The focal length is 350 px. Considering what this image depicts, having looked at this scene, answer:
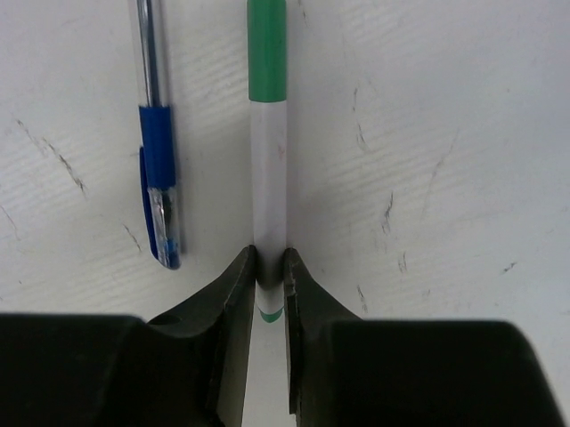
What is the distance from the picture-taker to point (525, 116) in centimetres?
12.3

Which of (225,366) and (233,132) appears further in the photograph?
(233,132)

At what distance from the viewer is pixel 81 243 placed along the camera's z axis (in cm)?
15.1

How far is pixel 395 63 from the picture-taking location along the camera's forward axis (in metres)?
0.12

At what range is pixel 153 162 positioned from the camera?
125 mm

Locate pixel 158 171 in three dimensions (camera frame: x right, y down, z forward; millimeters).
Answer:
(-46, -17, 126)

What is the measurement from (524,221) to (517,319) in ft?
0.17

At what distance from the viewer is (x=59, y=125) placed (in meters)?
0.13

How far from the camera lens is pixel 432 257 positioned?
0.15 metres

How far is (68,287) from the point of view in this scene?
161 mm

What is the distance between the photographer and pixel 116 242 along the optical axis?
15.0 centimetres

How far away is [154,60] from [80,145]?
1.78 inches

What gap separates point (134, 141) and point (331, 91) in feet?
0.25

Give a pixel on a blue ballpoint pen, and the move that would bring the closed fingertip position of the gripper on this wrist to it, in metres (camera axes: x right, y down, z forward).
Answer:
[158, 151], offset (-0.039, -0.040, -0.026)

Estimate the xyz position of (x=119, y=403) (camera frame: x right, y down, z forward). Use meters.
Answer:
(-0.016, 0.018, 0.034)

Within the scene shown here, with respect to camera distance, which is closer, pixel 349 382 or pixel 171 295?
pixel 349 382

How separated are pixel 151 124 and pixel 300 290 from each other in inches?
2.99

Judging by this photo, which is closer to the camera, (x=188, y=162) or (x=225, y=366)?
(x=225, y=366)

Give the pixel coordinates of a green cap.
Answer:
(267, 55)
